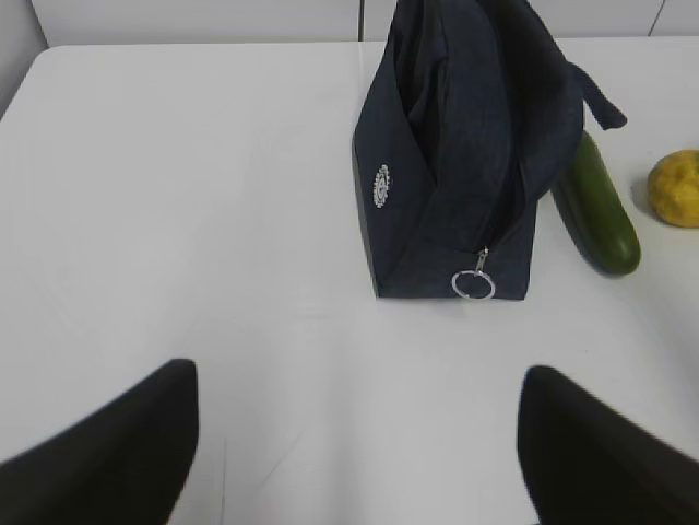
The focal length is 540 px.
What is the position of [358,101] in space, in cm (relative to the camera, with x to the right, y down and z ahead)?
(0.8, -13.0, 48.9)

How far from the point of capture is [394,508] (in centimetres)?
26.4

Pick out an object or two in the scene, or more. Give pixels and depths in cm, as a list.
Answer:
- lunch bag (470,143): 26.2 cm
- cucumber (600,213): 35.9 cm

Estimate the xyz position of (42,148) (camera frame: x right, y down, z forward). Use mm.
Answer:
(-248, -78, 437)

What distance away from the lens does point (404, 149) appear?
31.3 cm

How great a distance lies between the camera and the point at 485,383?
0.309 metres

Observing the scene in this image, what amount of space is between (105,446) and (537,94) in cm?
25.1

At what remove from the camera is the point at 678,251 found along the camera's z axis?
0.375m

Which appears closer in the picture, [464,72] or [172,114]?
[464,72]

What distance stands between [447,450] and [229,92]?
362 millimetres

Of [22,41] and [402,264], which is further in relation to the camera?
[22,41]

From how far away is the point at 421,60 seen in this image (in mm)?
292

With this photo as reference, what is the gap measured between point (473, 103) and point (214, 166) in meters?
0.235

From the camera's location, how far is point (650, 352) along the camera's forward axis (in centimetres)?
32.3

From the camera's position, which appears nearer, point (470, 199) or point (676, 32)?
point (470, 199)

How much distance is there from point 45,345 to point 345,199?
217 mm

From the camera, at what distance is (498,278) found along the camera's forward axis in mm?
310

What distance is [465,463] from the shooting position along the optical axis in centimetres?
27.9
